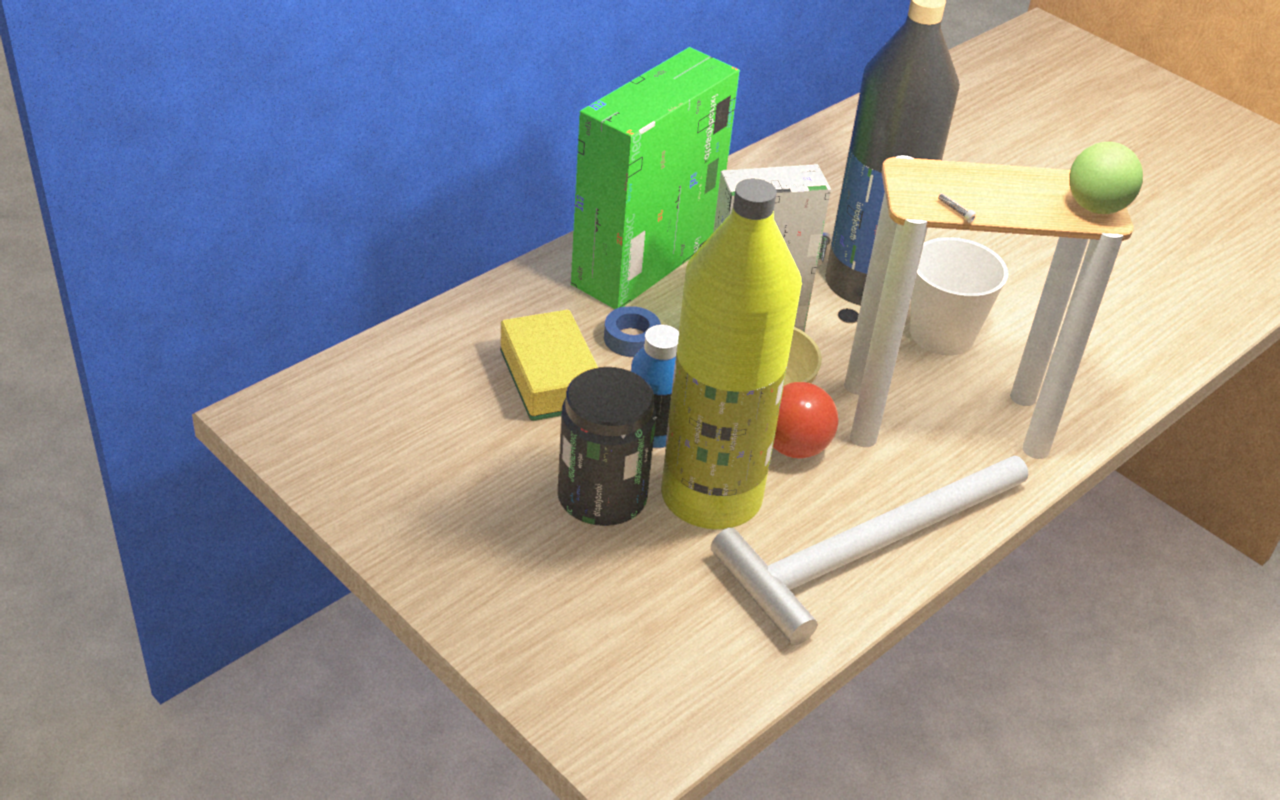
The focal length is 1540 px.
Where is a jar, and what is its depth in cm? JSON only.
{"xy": [606, 446], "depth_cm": 121.5}
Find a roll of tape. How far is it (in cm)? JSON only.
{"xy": [628, 321], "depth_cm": 147.2}
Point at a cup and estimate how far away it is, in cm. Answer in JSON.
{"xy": [947, 310], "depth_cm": 143.5}
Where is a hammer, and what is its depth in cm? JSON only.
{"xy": [850, 545], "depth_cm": 125.5}
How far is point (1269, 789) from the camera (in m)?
1.873
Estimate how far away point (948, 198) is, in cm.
122.7
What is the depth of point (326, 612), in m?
1.973
